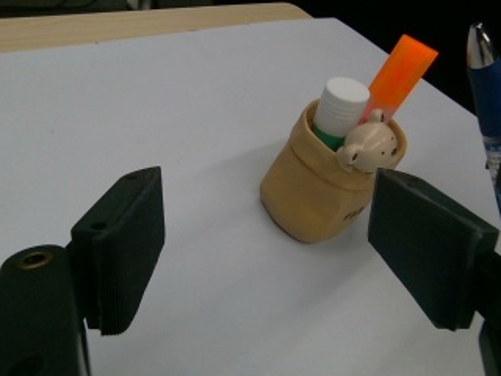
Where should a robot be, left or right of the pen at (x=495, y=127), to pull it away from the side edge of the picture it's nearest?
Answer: left
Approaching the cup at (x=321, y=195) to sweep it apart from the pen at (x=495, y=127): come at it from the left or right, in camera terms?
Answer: right
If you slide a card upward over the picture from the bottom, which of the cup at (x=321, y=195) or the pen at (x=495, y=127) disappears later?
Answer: the pen
